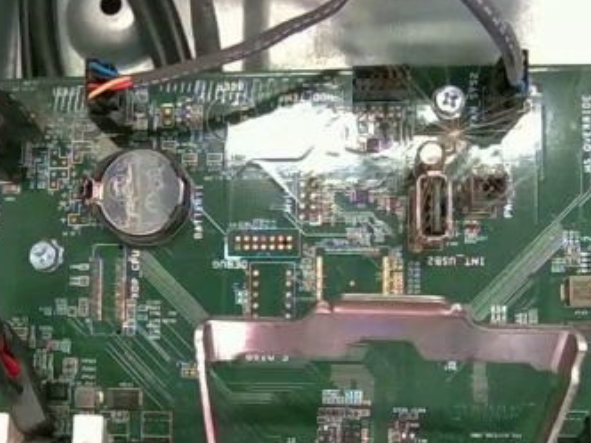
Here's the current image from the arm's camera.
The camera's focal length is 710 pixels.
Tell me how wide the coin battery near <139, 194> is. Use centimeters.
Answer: 2.4cm.
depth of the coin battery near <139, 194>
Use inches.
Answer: 6.4in.
